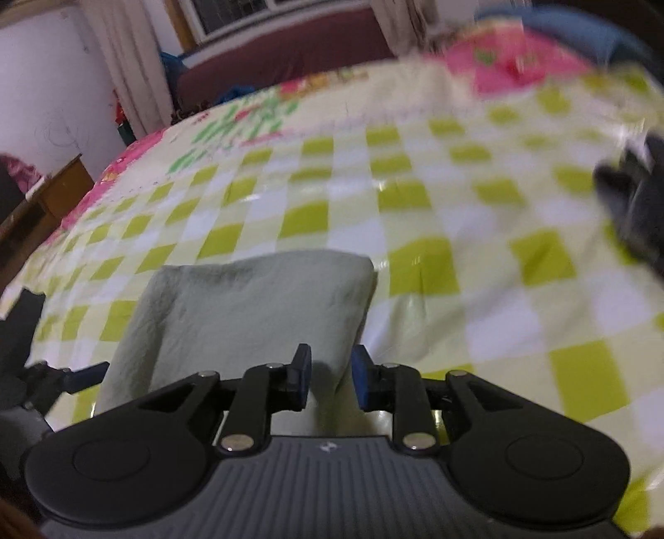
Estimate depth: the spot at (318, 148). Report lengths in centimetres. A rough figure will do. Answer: approximately 48 cm
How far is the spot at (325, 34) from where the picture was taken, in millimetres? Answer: approximately 1519 mm
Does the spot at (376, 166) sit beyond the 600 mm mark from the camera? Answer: no
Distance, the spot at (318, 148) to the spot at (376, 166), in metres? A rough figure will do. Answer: approximately 0.14 m
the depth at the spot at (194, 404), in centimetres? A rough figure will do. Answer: approximately 7 cm
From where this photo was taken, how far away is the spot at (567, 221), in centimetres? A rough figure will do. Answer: approximately 22 cm
